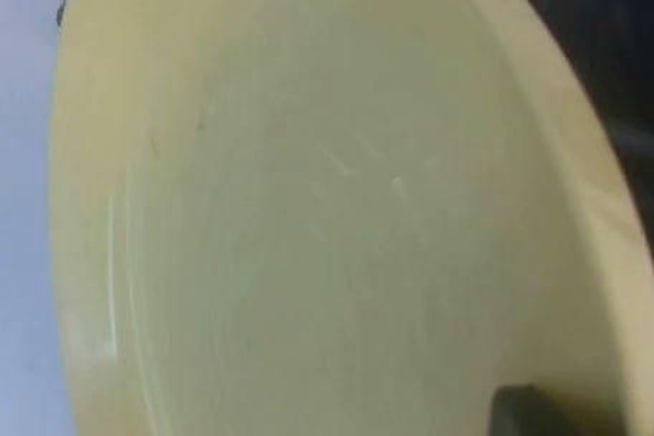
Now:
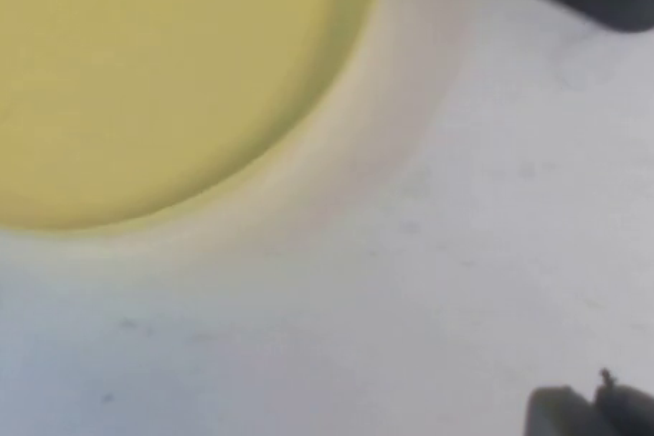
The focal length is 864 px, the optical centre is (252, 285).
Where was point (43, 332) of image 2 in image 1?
out of view
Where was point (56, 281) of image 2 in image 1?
out of view
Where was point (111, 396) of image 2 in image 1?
out of view
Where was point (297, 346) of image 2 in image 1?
out of view
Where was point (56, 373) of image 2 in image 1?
out of view
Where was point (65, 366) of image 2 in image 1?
out of view
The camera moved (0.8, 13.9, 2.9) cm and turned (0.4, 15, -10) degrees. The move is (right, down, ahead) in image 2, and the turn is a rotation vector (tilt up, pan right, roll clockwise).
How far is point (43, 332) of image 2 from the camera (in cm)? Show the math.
Same point in image 1: out of view, so can't triangulate
Depth by eye ≈ 28.2 cm
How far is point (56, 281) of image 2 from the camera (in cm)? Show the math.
Same point in image 1: out of view, so can't triangulate
Depth by eye ≈ 28.9 cm
